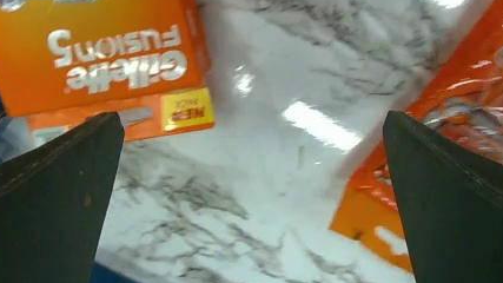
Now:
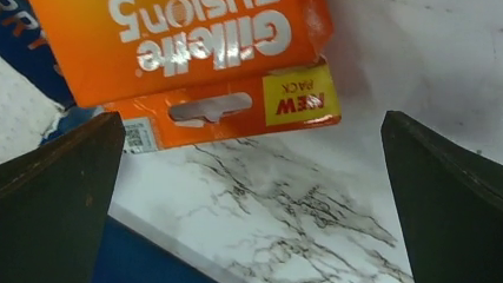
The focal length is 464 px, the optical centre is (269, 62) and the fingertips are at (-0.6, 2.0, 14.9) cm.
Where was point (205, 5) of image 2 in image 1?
[126, 44]
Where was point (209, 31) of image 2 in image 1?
[127, 62]
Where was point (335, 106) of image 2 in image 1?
[211, 116]
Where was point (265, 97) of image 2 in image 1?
[163, 110]
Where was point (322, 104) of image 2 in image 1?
[202, 114]
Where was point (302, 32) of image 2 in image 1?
[194, 66]
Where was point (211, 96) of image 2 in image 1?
[121, 108]
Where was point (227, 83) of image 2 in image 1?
[135, 99]
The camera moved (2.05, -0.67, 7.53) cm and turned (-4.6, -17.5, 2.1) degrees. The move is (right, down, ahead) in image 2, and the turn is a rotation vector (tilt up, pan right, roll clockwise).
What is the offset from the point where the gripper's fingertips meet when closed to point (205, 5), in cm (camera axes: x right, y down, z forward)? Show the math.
Match in image 1: (126, 44)
Lens distortion: small
Corrected for the turn = (126, 44) rotated by (4.6, 17.5, -2.1) degrees = (270, 10)
Shift in x = 270 - 205 = 65 px
Pixels from centre = 270 - 269 = 1 px
Depth = (focal length · move right - pixels from centre · move ahead) / shift = (464 · 2.05 - 1 · 7.53) / 65 = (951.2 - 7.53) / 65 = 943.67 / 65 = 14.5 cm
Right of the camera = (x - centre x) · depth / focal length = (205 - 269) · 14.5 / 464 = -2.0 cm
Down from the camera = (y - centre y) · depth / focal length = (5 - 62) · 14.5 / 464 = -1.8 cm
Offset = (right, down, depth) - fingertips = (-2.0, -1.8, 14.5) - (-0.6, 2.0, 14.9) = (-1.4, -3.8, -0.4) cm
Between the fingers? no
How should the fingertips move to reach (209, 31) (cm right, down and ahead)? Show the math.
Match in image 1: (127, 62)
Lens distortion: small
Corrected for the turn = (127, 62) rotated by (4.6, 17.5, -2.1) degrees = (272, 28)
Shift in x = 272 - 209 = 63 px
Pixels from centre = 272 - 269 = 3 px
Depth = (focal length · move right - pixels from centre · move ahead) / shift = (464 · 2.05 - 3 · 7.53) / 63 = (951.2 - 22.59) / 63 = 928.61 / 63 = 14.7 cm
Right of the camera = (x - centre x) · depth / focal length = (209 - 269) · 14.7 / 464 = -1.9 cm
Down from the camera = (y - centre y) · depth / focal length = (31 - 62) · 14.7 / 464 = -1.0 cm
Offset = (right, down, depth) - fingertips = (-1.9, -1.0, 14.7) - (-0.6, 2.0, 14.9) = (-1.3, -3.0, -0.2) cm
Between the fingers? no
